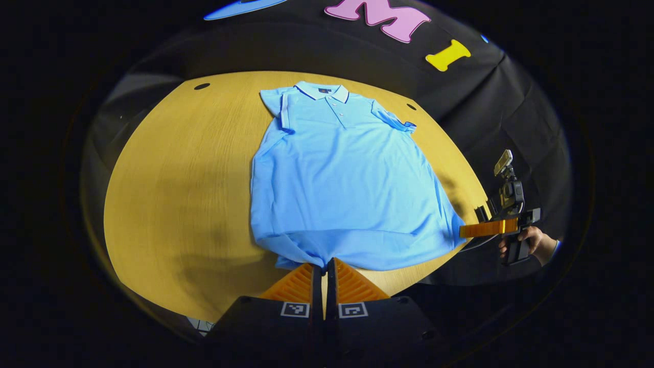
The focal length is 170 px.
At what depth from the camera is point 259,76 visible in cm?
39.1

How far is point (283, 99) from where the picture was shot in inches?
12.52

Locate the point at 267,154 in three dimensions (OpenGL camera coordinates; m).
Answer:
(-0.088, 0.057, -0.230)

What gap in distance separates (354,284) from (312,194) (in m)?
0.146

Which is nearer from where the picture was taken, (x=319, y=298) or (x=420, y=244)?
(x=319, y=298)

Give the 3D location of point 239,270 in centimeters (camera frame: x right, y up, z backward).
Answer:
(-9.6, -10.3, -14.0)

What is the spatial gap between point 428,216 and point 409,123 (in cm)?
30.1

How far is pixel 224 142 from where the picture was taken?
0.223 meters

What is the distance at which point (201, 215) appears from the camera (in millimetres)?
156

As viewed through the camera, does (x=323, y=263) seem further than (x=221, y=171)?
No

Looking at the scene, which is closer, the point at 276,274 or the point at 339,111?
the point at 276,274

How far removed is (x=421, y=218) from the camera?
0.248 meters

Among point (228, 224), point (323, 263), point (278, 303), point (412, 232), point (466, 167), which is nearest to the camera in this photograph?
point (278, 303)

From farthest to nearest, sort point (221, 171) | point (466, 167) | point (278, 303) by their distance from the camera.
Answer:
1. point (466, 167)
2. point (221, 171)
3. point (278, 303)

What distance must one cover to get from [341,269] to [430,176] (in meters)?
0.323

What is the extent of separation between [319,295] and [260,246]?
0.354 ft

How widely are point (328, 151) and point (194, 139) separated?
0.808 ft

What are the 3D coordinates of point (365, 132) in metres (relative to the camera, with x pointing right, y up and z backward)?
(0.087, 0.140, -0.340)

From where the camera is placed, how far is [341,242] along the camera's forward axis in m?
0.179

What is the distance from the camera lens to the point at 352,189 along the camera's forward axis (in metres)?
0.241

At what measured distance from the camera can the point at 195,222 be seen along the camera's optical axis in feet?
0.486

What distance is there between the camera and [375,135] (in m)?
0.345

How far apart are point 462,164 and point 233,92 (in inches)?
30.90
